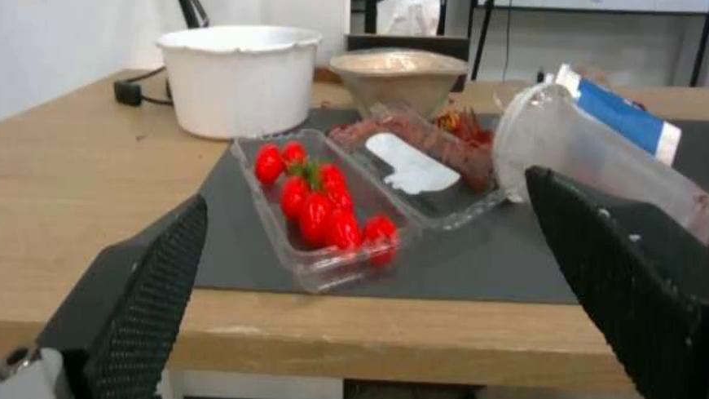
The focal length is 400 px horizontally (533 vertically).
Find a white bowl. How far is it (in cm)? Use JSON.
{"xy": [237, 78], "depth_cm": 45.6}
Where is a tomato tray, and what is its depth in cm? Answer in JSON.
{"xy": [315, 215], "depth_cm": 28.7}
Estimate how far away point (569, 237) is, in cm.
10.0
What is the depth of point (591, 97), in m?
0.390
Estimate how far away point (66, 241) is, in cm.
29.8
